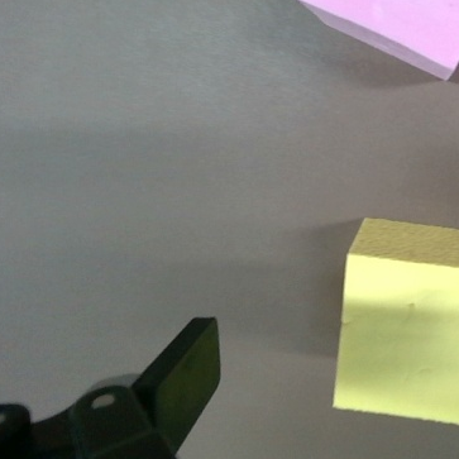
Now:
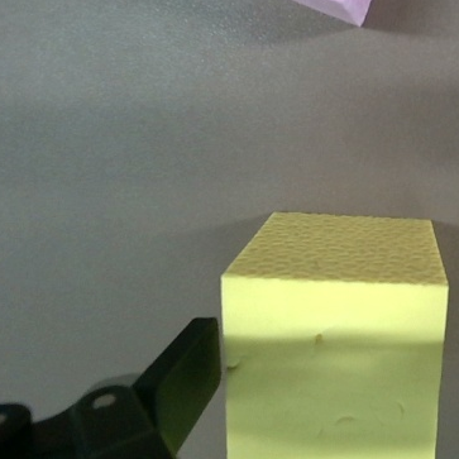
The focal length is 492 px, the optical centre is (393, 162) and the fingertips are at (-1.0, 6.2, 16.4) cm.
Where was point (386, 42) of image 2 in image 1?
out of view
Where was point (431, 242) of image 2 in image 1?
out of view
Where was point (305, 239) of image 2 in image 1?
[397, 237]
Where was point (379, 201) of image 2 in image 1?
[448, 216]
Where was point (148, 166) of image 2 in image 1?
[271, 174]
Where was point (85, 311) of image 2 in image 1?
[206, 285]
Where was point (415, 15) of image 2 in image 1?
out of view
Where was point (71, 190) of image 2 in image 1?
[209, 189]
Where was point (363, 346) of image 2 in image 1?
[443, 315]
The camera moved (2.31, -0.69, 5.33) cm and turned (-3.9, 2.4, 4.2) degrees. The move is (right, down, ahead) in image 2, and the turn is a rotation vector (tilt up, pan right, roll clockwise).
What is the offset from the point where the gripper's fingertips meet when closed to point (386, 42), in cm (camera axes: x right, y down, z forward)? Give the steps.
In image 1: out of view, so can't triangulate
Depth ≈ 17.7 cm
Right of the camera = (x - centre x) * depth / focal length = (386 - 393) * 17.7 / 492 = -0.3 cm
Down from the camera = (y - centre y) * depth / focal length = (42 - 162) * 17.7 / 492 = -4.3 cm
From the fingertips = (right, down, depth) - fingertips = (-0.3, -4.3, 17.7) - (-1.0, 6.2, 16.4) = (0.7, -10.5, 1.3) cm
Would closing now pinch that exact spot? no
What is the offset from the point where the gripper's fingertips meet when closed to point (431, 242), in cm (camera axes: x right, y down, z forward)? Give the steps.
In image 1: out of view, so can't triangulate
Depth ≈ 16.5 cm
Right of the camera = (x - centre x) * depth / focal length = (431 - 393) * 16.5 / 492 = 1.3 cm
Down from the camera = (y - centre y) * depth / focal length = (242 - 162) * 16.5 / 492 = 2.7 cm
From the fingertips = (right, down, depth) - fingertips = (1.3, 2.7, 16.5) - (-1.0, 6.2, 16.4) = (2.3, -3.5, 0.1) cm
Would closing now pinch that exact spot? no
